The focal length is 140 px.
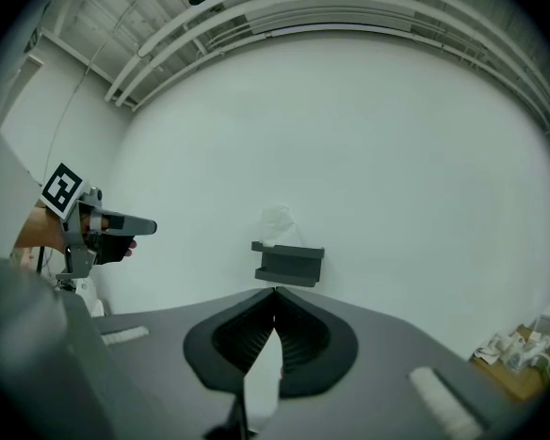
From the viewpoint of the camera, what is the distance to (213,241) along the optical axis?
0.50 metres

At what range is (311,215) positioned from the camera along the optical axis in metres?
0.42

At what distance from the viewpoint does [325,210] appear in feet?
1.34

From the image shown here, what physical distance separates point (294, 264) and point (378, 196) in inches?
12.90

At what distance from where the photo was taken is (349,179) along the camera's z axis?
392 millimetres

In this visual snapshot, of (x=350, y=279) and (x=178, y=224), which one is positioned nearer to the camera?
(x=350, y=279)

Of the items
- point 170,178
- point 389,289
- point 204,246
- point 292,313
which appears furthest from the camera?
point 170,178

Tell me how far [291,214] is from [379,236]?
0.27 meters

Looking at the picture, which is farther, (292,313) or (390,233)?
(390,233)

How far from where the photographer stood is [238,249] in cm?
47.3

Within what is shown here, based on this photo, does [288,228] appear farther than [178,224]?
No

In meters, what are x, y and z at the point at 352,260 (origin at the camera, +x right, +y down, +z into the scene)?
(0.226, 0.119, 0.376)

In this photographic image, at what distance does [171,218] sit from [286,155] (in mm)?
575

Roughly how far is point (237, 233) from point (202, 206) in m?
0.20

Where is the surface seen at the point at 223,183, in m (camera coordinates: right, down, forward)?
(-0.195, -0.139, 0.515)

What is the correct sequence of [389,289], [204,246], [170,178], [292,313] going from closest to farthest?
1. [292,313]
2. [389,289]
3. [204,246]
4. [170,178]

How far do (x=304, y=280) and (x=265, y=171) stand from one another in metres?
0.36

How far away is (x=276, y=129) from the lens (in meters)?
0.48

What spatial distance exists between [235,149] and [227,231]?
12.56 inches

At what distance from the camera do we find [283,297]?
9.3 centimetres

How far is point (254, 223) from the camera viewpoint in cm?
46.3

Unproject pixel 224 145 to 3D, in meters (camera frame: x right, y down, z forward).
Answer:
(-0.210, -0.309, 0.537)

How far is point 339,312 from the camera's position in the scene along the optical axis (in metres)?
0.07
